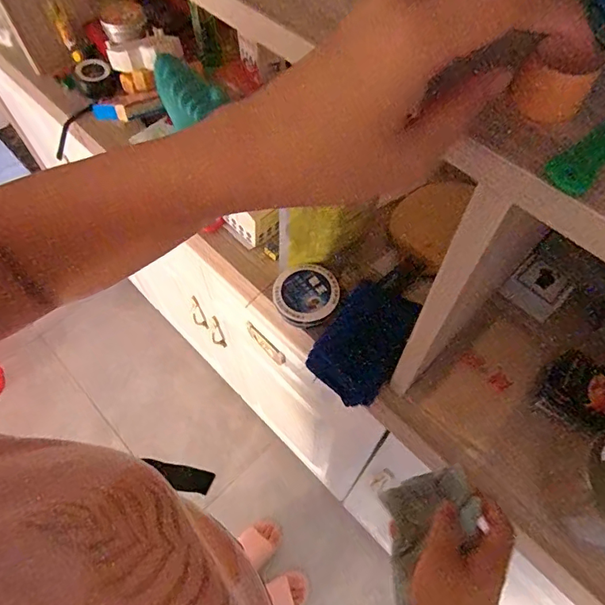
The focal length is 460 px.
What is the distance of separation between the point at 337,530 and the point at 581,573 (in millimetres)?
936

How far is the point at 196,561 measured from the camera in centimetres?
23.1

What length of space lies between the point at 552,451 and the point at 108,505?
410 millimetres

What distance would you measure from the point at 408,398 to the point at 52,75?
0.78 metres

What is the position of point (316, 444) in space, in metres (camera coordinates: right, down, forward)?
(0.034, 0.357, 1.150)

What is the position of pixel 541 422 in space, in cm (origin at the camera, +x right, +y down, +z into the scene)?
(24.2, 12.2, 46.1)

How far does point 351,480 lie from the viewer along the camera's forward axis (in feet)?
3.71

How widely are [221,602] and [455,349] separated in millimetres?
356

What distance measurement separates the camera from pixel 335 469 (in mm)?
1134

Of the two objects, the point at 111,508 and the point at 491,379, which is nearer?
the point at 111,508

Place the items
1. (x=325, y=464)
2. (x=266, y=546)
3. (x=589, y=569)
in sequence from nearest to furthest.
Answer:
(x=589, y=569), (x=325, y=464), (x=266, y=546)

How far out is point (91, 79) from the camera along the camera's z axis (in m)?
0.73

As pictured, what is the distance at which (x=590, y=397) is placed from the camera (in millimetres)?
458

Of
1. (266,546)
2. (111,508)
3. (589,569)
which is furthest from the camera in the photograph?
(266,546)

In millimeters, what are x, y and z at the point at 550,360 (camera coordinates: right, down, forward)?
(265, 62, 486)

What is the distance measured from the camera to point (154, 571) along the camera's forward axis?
0.21 meters

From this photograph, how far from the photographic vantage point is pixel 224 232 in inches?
23.40

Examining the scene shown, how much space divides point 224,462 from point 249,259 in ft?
3.31

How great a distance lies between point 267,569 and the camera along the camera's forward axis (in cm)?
125.8

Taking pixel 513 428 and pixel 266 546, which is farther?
pixel 266 546

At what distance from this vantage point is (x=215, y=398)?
149.8 centimetres

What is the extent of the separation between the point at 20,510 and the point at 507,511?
1.370ft

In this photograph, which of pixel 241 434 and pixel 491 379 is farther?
pixel 241 434
